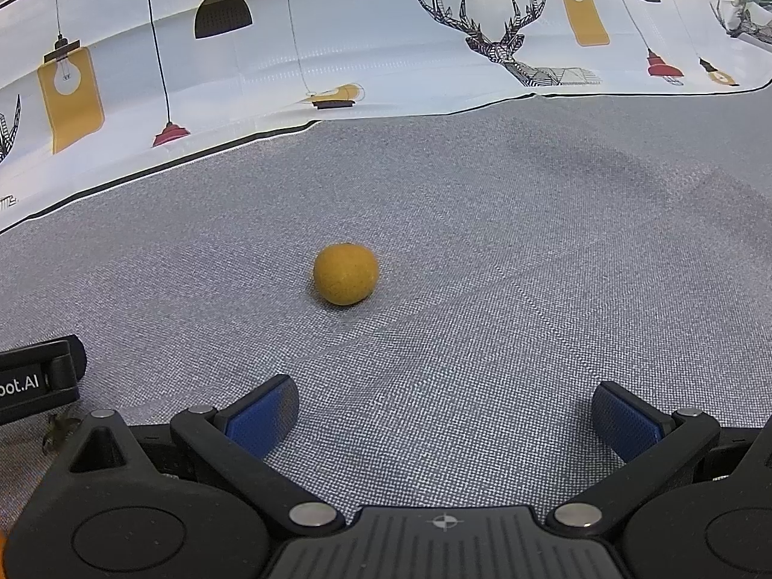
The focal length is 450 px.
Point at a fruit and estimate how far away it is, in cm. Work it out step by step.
Location: (346, 273)
Edges: (312, 274), (379, 274)
Apparent size = 379 - 312 = 67 px
Physical size ≈ 2.8 cm
Distance from the camera = focal length · physical size / apparent size = 450 · 2.8 / 67 = 18.8 cm
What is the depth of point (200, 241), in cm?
21.2
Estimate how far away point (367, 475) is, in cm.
12.3
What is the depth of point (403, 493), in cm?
11.8
